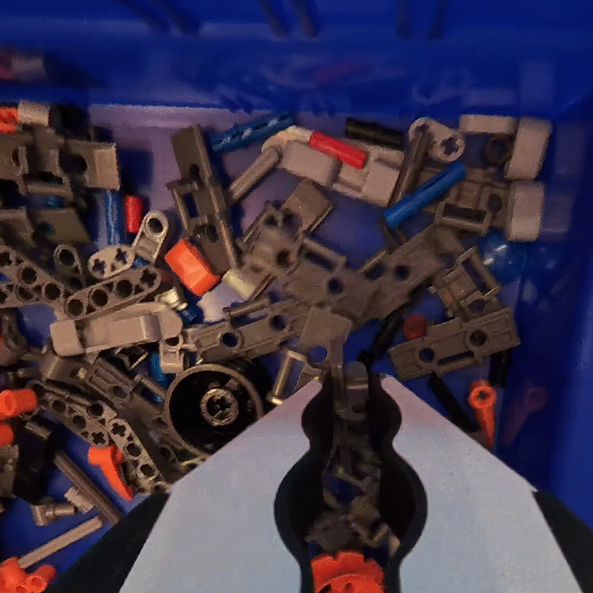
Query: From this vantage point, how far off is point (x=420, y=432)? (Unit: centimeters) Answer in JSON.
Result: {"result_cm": 10.4}
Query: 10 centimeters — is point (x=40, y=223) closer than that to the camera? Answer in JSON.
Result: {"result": false}
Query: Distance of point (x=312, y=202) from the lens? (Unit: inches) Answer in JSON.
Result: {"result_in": 6.8}
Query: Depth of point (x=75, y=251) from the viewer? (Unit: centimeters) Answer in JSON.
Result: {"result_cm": 18.5}
